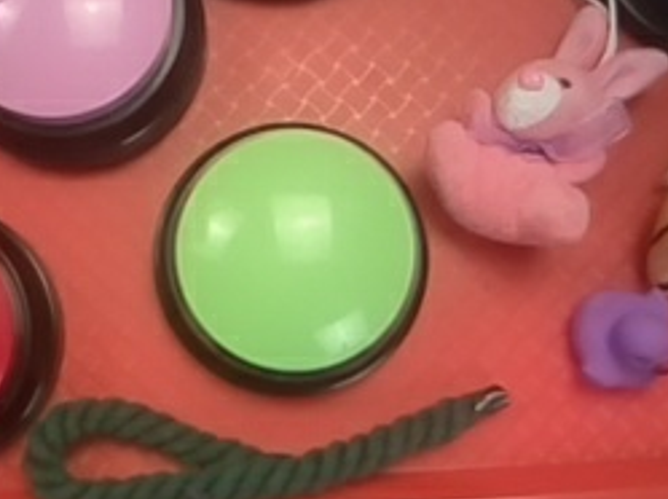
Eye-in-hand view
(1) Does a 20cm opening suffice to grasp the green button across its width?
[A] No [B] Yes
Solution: [B]
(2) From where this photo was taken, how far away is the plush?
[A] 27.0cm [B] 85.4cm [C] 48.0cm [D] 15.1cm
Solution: [A]
